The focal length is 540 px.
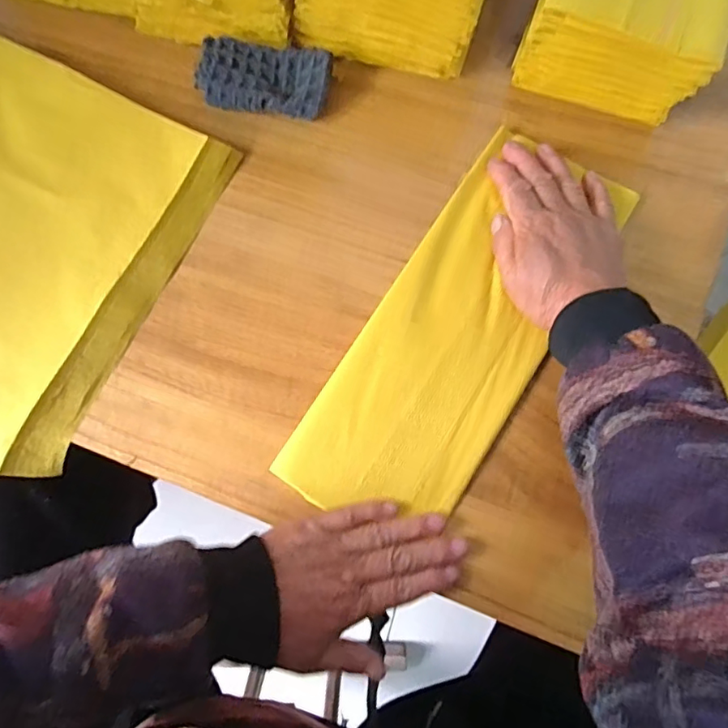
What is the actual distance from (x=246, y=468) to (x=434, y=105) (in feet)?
1.071

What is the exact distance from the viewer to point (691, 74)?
37.1 centimetres

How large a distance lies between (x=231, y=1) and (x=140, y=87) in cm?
10.7

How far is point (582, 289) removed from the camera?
353 millimetres

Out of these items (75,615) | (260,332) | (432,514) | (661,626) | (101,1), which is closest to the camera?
(661,626)

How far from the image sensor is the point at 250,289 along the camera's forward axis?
41.7 centimetres

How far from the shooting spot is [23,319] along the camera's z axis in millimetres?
404

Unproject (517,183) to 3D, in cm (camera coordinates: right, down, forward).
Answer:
(11.2, -13.2, 39.4)

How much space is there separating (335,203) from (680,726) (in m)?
0.378

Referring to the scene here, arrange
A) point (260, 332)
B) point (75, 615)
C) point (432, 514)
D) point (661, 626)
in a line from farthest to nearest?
point (260, 332)
point (432, 514)
point (75, 615)
point (661, 626)

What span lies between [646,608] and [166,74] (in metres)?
0.526

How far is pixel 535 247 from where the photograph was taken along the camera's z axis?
36.6 cm

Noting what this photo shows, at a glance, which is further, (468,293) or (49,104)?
(49,104)

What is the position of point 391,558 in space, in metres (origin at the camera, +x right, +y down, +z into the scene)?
(0.018, 0.127, 0.352)

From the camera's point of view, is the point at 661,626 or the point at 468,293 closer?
the point at 661,626

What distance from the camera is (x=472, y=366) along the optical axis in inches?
15.23

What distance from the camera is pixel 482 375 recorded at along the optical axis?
38.6 cm

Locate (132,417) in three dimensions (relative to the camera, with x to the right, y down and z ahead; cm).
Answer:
(-17.3, 4.0, 40.2)

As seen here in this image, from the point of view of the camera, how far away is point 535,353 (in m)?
0.388

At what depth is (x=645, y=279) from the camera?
0.400 metres

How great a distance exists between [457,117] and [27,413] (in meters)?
0.403

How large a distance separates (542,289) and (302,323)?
0.174m

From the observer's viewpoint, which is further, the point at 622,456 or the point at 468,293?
the point at 468,293
